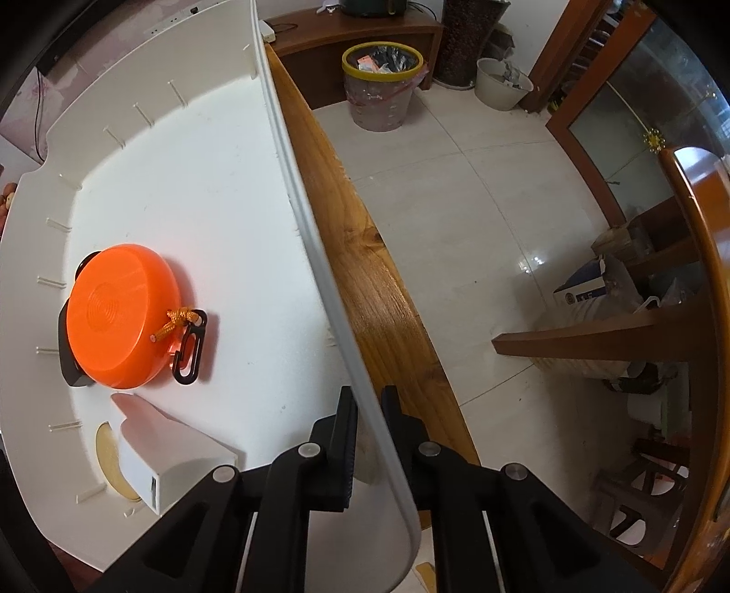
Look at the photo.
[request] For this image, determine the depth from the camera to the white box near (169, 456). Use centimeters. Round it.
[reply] Around 9 cm
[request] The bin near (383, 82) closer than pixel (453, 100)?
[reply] Yes
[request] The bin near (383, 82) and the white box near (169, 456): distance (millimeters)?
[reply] Around 953 mm
